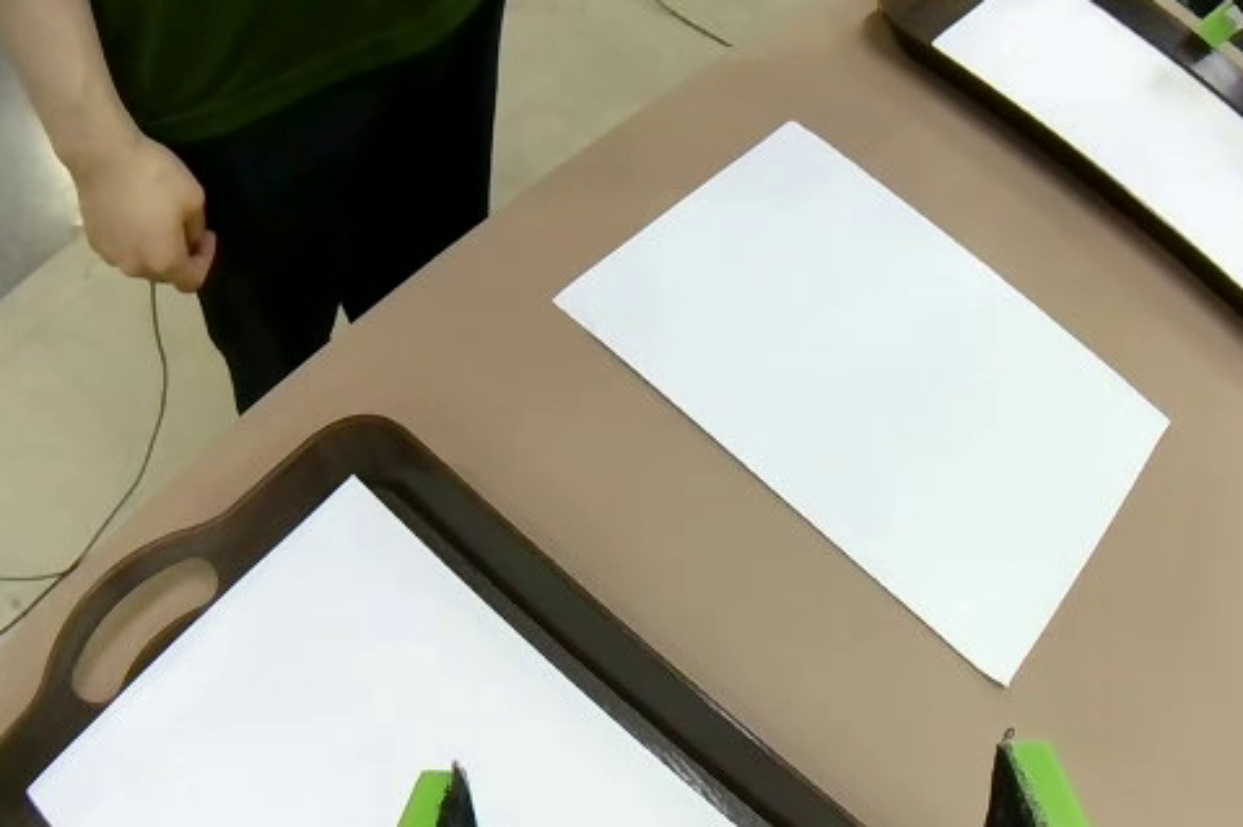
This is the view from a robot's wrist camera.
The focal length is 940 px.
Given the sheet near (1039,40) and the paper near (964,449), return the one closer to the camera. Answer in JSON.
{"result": "paper"}
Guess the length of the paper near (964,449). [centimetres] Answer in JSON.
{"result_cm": 29.6}
